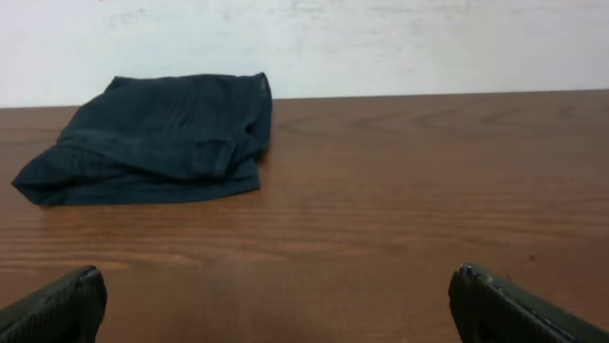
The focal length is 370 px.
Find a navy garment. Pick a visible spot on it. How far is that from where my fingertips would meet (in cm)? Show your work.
Where the fingertips would meet: pixel (275, 284), depth ≈ 9.5 cm
Navy garment: pixel (161, 143), depth ≈ 38.2 cm
Forward = object depth − fingertip depth = 38.2 − 9.5 = 28.7 cm
Right of the fingertips ≈ -12.2 cm
Down from the fingertips ≈ -4.5 cm
Straight-line distance = √(forward² + right² + down²) = √(28.7² + (-12.2)² + (-4.5)²) = 31.5 cm
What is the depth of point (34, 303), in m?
0.070
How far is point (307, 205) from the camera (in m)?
0.382
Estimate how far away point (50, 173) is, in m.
0.356
